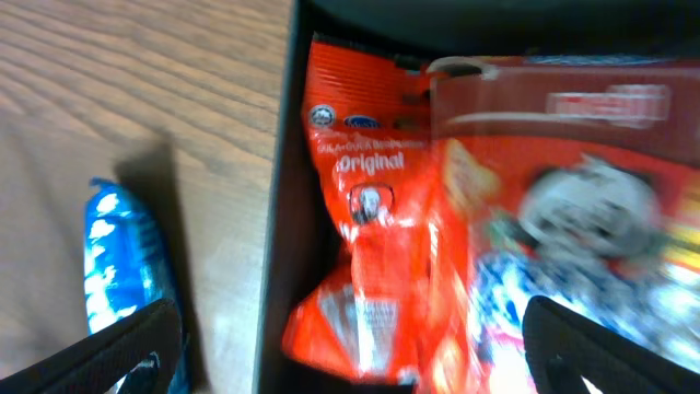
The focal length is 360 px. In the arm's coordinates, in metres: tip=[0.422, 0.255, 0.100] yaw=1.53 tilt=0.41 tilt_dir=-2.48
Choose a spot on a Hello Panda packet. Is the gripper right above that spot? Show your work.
Hello Panda packet: at (564, 193)
Going straight down, the gripper lands at: (380, 268)
Offset right in the picture ≈ 0.060 m
Offset up in the picture ≈ 0.033 m
Picture right, in the arm's axes = (cos(yaw), sin(yaw)) = (cos(1.53), sin(1.53)) = (0.041, 0.999)
Picture up, in the arm's axes = (-sin(yaw), cos(yaw)) = (-0.999, 0.041)
Move = offset right · picture right + offset up · picture up = 0.060 · (0.041, 0.999) + 0.033 · (-0.999, 0.041) = (-0.031, 0.061) m
Target = tip + move = (0.422, 0.255) + (-0.031, 0.061) = (0.391, 0.316) m
Distance to move = √((-0.031)² + 0.061²) = 0.068 m
Lined up (within 0.02 m)? 0.068 ≥ 0.02, so no
